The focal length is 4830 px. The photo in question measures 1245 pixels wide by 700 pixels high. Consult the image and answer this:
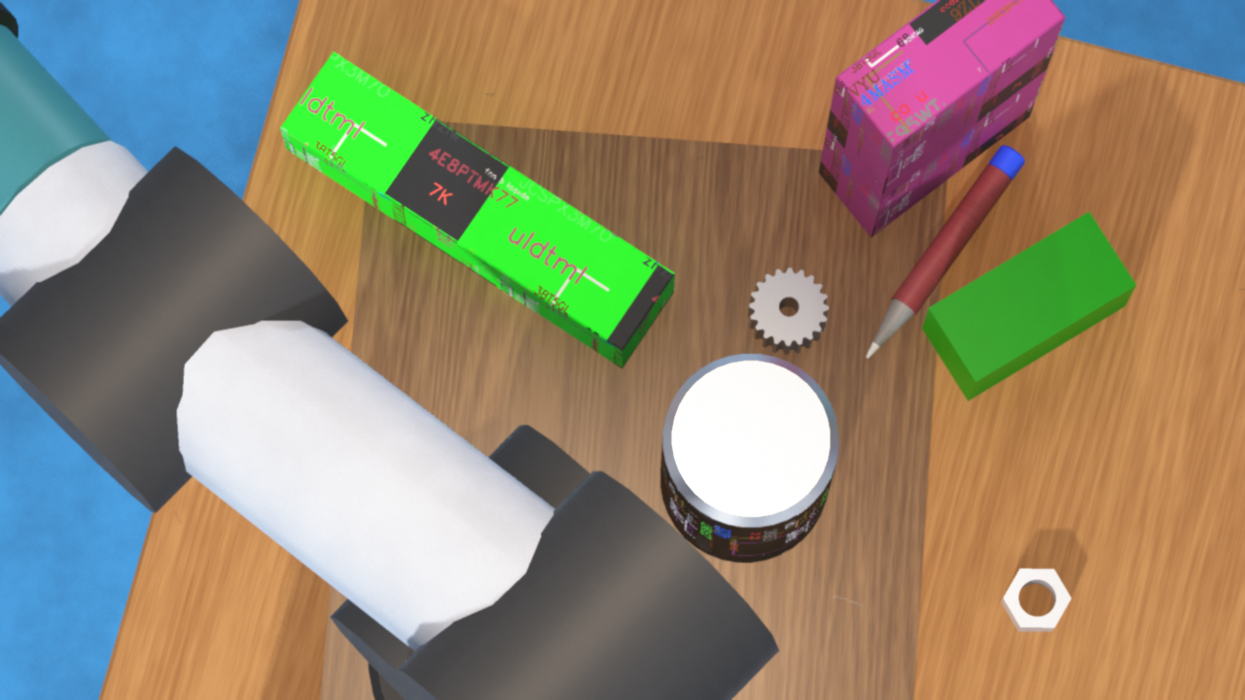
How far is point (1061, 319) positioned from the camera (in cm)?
209.5

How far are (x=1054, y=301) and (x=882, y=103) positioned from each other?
0.162m

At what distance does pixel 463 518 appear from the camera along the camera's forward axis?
1863 mm

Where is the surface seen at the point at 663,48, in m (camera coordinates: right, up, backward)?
(0.019, 0.135, -2.167)

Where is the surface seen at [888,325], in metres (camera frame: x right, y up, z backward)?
(0.117, 0.011, -2.132)

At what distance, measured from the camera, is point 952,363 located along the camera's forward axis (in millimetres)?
2117

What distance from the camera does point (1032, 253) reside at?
6.893 ft

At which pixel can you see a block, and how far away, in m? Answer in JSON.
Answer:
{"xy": [1028, 305], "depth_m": 2.096}

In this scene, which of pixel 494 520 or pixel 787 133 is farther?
pixel 787 133

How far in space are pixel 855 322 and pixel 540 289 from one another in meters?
0.146

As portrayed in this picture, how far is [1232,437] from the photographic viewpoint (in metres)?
2.134

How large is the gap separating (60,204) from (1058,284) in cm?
45.0

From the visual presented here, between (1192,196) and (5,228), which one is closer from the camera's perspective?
(5,228)

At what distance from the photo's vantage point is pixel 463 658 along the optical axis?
1.838m

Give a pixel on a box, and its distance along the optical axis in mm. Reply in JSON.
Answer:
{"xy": [478, 209], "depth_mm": 2108}

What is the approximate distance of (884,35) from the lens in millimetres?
2168

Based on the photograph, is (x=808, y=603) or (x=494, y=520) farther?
(x=808, y=603)

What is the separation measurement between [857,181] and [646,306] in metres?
0.107

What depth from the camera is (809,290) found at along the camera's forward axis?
83.59 inches
